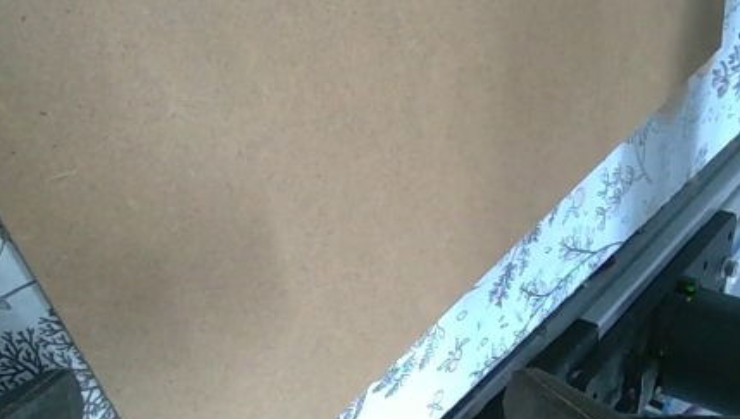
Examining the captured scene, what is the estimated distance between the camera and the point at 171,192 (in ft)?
0.512

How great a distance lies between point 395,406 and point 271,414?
60mm

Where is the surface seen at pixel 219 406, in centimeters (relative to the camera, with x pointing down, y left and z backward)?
(4.9, 3.7, -17.9)

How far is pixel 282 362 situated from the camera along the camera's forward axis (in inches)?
7.64

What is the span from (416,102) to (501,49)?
0.046 m

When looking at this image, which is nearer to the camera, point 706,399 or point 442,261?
point 442,261

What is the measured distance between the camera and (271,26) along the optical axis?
169mm

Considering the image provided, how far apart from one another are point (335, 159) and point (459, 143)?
58mm

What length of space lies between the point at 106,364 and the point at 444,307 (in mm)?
129

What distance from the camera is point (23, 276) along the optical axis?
13.3 centimetres

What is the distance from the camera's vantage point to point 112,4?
0.138 meters

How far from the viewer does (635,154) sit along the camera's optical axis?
0.356 metres

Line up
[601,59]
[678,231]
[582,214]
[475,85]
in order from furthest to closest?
[678,231] → [582,214] → [601,59] → [475,85]

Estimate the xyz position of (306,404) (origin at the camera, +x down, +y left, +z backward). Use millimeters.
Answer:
(55, 18, -205)

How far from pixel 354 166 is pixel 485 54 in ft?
0.217

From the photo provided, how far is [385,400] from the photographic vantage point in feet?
0.779

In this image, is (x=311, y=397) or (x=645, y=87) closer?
(x=311, y=397)

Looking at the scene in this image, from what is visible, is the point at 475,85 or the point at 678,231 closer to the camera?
the point at 475,85

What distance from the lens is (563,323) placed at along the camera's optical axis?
0.349 m

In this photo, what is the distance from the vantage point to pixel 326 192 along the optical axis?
7.67 inches

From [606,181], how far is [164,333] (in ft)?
0.762

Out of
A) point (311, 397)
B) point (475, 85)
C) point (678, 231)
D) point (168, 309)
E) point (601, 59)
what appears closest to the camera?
point (168, 309)

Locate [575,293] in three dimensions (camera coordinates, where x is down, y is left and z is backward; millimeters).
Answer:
(40, -94, -348)
